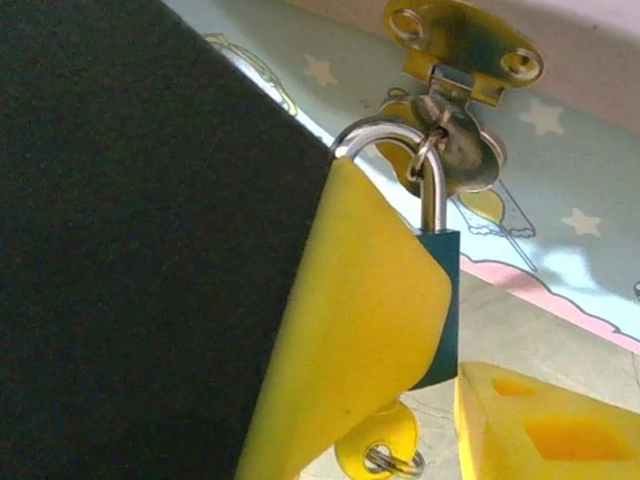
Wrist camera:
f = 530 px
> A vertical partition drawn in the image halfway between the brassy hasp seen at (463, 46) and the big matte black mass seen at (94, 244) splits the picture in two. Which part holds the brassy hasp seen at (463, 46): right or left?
right
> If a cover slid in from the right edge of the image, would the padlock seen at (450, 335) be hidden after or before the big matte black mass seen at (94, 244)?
before
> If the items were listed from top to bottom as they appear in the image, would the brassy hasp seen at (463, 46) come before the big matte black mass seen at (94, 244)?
yes
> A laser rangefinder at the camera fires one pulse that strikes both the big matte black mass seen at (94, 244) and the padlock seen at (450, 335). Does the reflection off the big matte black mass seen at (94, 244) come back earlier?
yes
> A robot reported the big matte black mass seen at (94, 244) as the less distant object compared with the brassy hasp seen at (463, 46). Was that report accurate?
yes
